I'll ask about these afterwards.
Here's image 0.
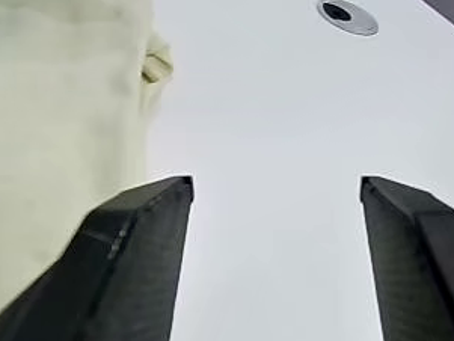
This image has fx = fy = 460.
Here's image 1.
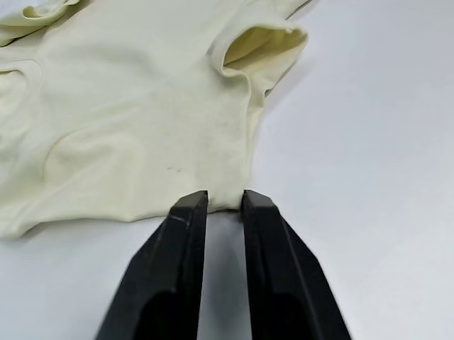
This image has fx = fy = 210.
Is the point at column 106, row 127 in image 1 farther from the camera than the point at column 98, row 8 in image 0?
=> no
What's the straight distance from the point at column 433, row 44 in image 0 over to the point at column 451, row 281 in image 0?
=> ~39.8 cm
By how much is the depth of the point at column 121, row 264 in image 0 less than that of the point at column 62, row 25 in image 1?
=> 16.3 cm
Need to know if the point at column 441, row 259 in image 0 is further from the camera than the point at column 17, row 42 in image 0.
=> no
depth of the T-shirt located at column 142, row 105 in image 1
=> ~14.3 cm
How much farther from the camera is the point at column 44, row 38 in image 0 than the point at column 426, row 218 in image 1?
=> 13.7 cm
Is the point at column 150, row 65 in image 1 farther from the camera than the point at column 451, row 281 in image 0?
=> yes
